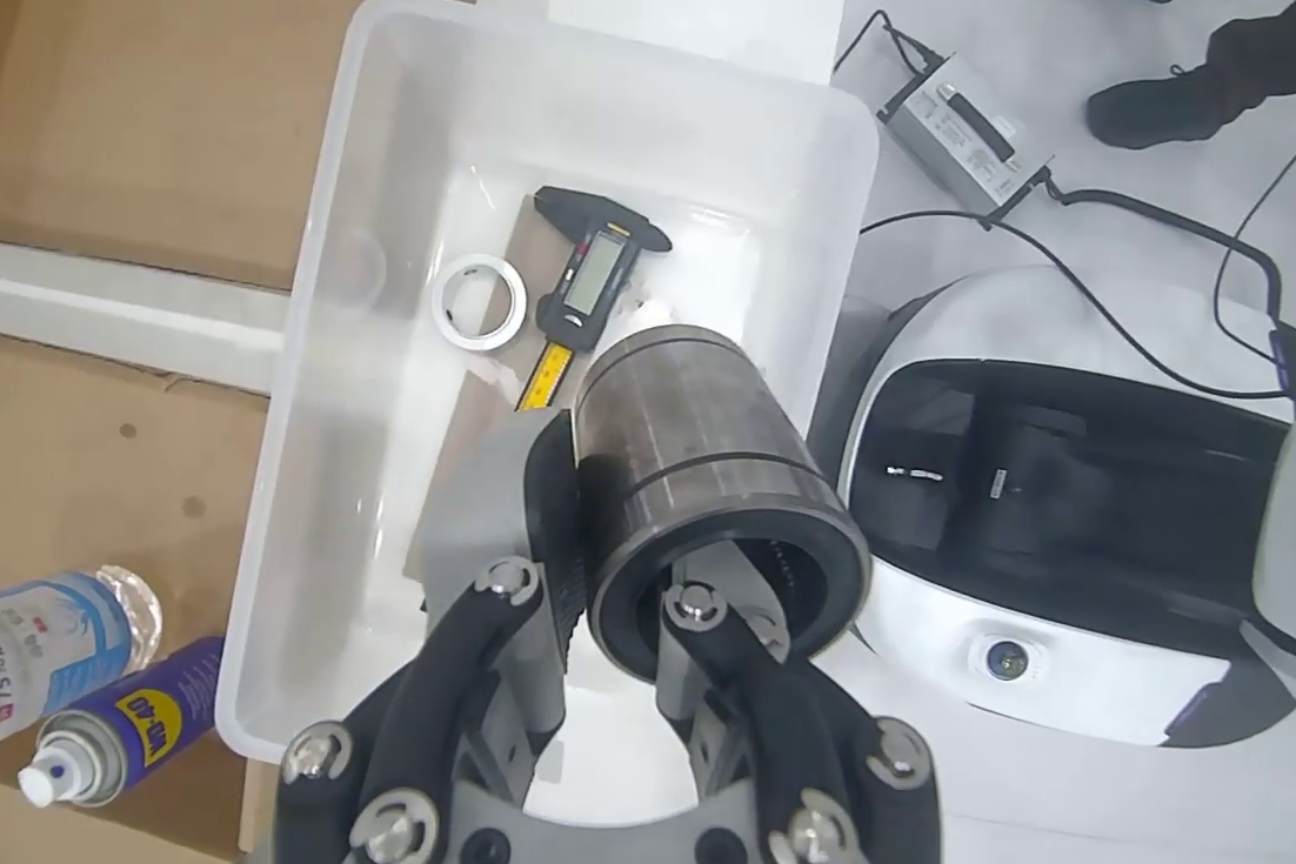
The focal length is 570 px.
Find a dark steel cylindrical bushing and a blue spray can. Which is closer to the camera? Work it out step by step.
Dark steel cylindrical bushing: at (689, 456), depth ≈ 10.7 cm
Blue spray can: at (114, 736), depth ≈ 21.9 cm
Comparison: 10.7 < 21.9
Closer to the camera: dark steel cylindrical bushing
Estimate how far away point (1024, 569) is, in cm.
73.1
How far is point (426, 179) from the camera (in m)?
0.274
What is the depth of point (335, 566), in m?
0.277
